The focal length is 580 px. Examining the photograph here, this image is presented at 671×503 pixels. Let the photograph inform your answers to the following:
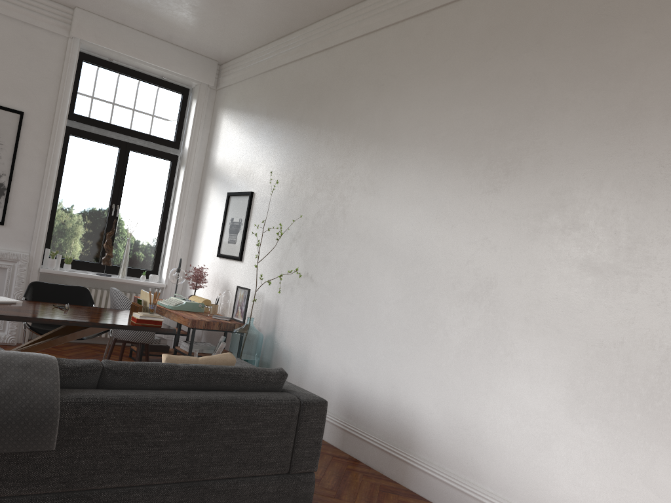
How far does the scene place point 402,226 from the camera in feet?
15.1

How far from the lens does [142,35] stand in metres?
7.24

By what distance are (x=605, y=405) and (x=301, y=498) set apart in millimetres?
1820

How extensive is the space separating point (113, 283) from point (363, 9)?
480cm

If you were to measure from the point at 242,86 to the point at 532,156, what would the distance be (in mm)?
4678

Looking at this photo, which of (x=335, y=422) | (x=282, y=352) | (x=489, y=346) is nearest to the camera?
(x=489, y=346)

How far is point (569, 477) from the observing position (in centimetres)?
323

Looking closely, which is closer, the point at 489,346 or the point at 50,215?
the point at 489,346

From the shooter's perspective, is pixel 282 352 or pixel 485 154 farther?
pixel 282 352

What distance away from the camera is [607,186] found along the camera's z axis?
3.29 m

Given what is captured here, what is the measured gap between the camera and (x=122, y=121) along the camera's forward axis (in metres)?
7.60

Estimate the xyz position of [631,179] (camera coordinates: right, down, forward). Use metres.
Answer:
(1.62, -0.47, 3.19)

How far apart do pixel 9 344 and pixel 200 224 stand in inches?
105

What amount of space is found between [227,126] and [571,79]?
494 cm

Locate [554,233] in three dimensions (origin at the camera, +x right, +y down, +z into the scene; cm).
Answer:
(133, -19, 352)

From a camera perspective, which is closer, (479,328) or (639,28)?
(639,28)

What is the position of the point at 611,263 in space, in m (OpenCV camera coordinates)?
(1.53, 0.00, 3.21)

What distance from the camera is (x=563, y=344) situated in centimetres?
337

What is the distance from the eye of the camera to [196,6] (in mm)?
6222

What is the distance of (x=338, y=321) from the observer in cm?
509

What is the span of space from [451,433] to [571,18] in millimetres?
2787

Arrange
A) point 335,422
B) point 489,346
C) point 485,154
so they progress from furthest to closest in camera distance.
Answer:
point 335,422
point 485,154
point 489,346

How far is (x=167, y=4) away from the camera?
628 centimetres
